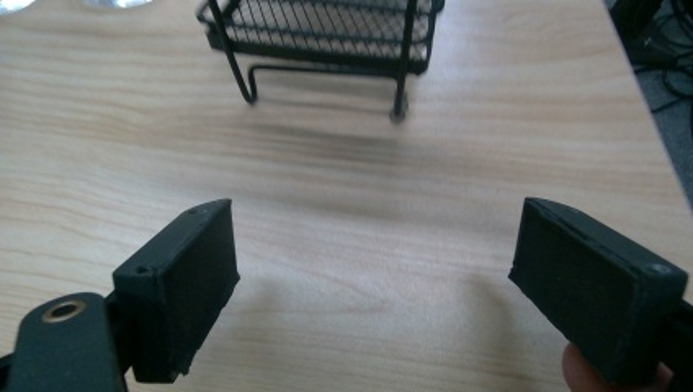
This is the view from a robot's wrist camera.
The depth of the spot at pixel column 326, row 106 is 152 millimetres.
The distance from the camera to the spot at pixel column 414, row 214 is 124 millimetres.
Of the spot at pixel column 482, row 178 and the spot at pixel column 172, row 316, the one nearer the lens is the spot at pixel column 172, row 316.
